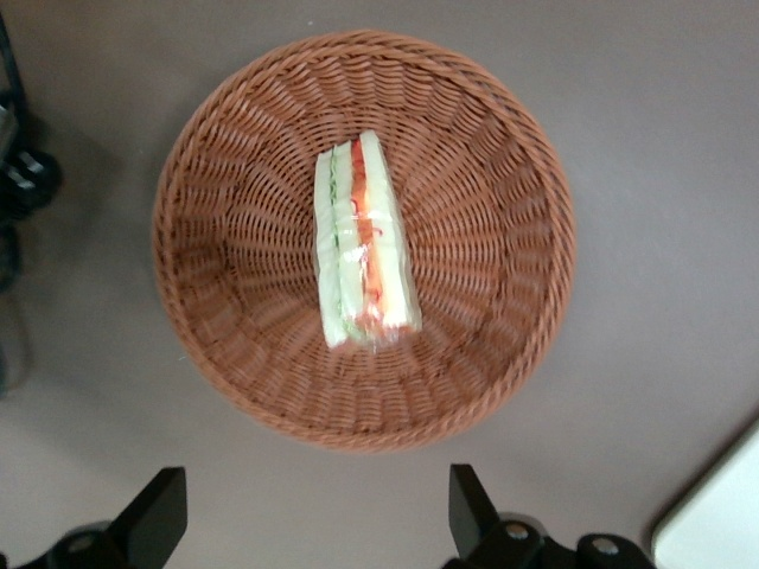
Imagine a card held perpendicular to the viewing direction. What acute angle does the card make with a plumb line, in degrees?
77
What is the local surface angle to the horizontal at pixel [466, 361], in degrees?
50
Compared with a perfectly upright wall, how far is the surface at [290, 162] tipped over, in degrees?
88
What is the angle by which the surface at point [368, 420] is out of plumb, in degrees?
44
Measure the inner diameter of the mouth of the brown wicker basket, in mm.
273
